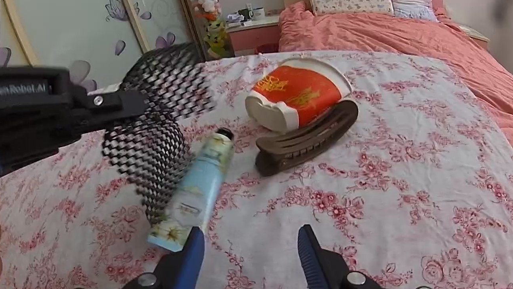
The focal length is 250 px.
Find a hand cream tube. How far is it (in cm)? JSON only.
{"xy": [190, 208], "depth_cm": 16.0}
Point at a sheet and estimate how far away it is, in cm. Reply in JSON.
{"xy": [424, 195], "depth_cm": 15.1}
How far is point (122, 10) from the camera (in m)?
1.127
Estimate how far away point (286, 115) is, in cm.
20.0
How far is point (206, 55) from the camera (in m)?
2.149
